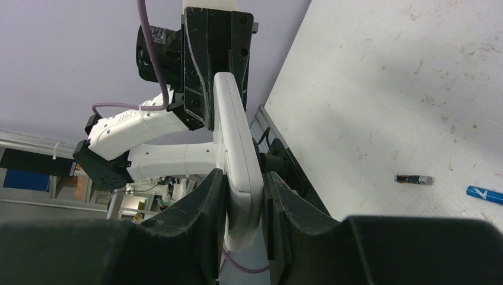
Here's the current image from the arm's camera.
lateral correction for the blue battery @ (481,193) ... right
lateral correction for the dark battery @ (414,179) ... right
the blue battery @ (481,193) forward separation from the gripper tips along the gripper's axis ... 3.6 cm
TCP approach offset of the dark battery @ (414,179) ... 7.9 cm
